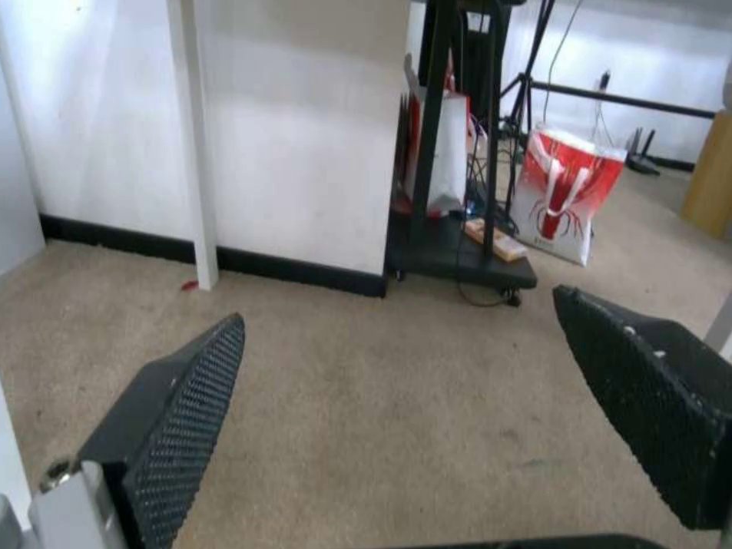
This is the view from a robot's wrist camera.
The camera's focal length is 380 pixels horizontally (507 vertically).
depth from camera for point (276, 98)
81.7 centimeters.

From the camera's point of view, which is nearer: point (511, 183) or point (423, 446)?
Point (423, 446).

In this picture, how far from the camera is point (134, 460)?
6.4 centimeters.

Find out if point (318, 442) is farther than 90 centimeters from the camera
No.

